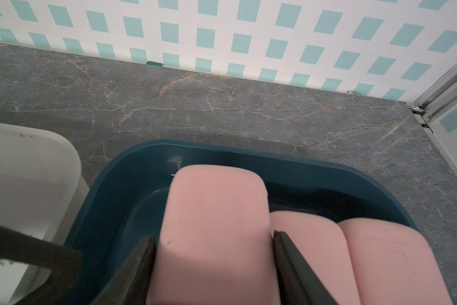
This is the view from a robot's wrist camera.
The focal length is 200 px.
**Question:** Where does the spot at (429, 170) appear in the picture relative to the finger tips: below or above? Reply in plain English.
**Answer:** The spot at (429, 170) appears above the finger tips in the picture.

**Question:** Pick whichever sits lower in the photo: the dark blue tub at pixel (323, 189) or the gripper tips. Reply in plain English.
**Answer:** In the photo, the gripper tips appear lower than the dark blue tub at pixel (323, 189).

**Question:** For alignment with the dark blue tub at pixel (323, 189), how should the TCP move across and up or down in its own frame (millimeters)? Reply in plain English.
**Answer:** To center the dark blue tub at pixel (323, 189) on the tool axis, the gripper moves 109 mm to the right and 45 mm down.

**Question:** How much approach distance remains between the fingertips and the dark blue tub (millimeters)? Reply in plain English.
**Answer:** The forward distance from the fingertips along the tool axis to the dark blue tub is 95 mm.

